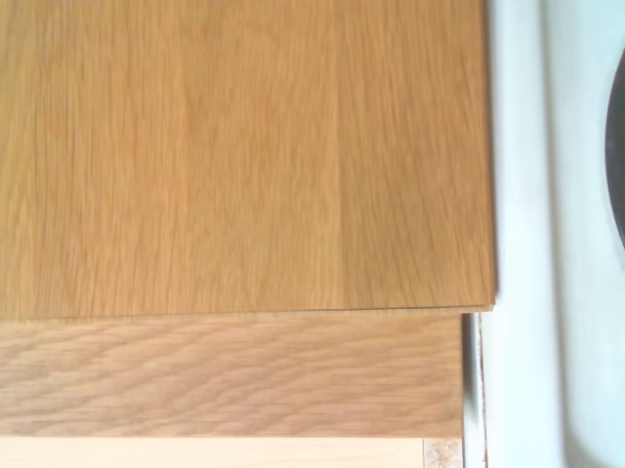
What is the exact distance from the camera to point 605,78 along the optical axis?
22.2cm

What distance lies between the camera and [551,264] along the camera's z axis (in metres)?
0.219

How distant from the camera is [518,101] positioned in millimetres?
222

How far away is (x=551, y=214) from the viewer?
0.722 feet

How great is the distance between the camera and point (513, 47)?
219 mm
